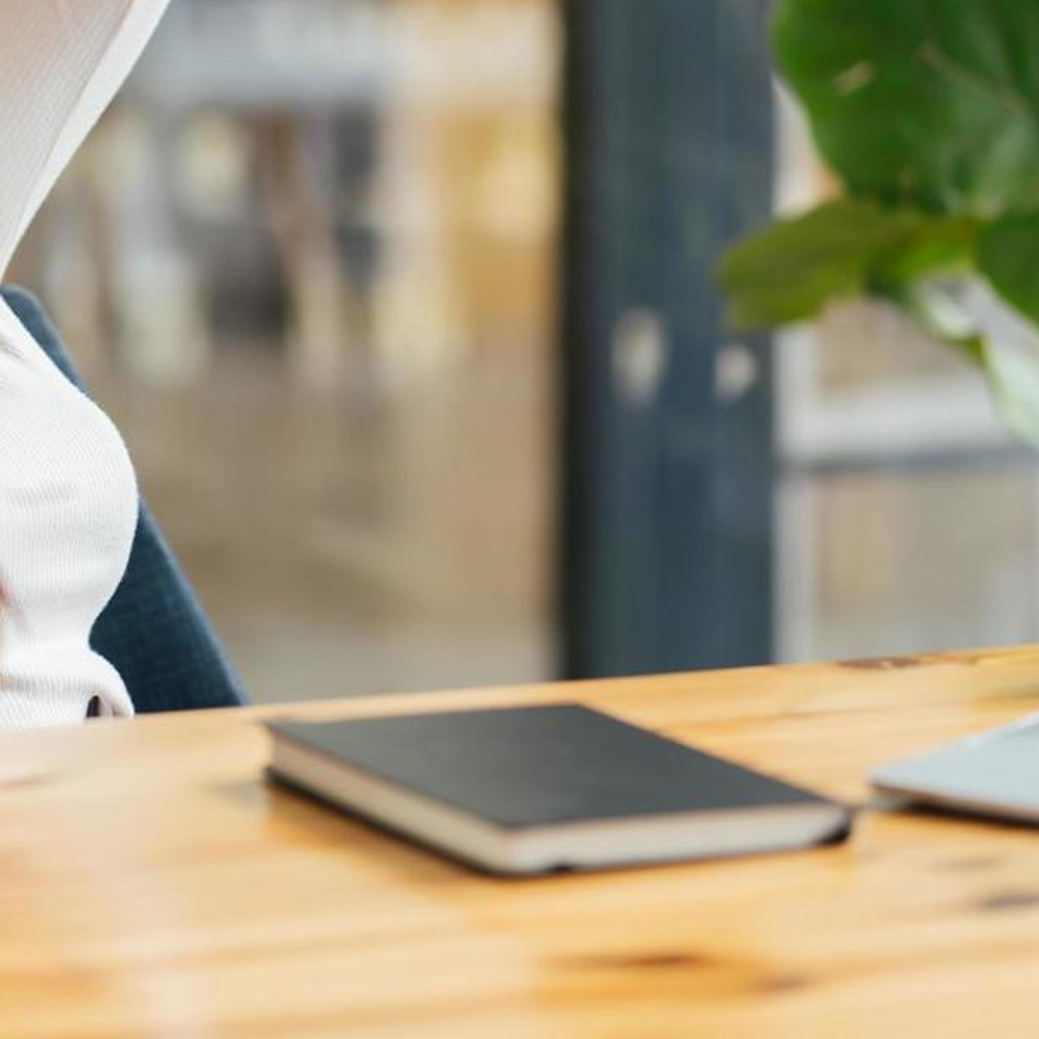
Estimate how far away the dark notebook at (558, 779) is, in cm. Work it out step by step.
Opposite edges: (269, 724), (849, 830)
Physical size ≈ 25.5 cm
Size in pixels = √((849 − 269)² + (830 − 724)²) = 590 px
Focal length ≈ 6530 px
Depth = focal length × physical size / size in pixels = 6530 × 25.5 / 590 = 282.2 cm
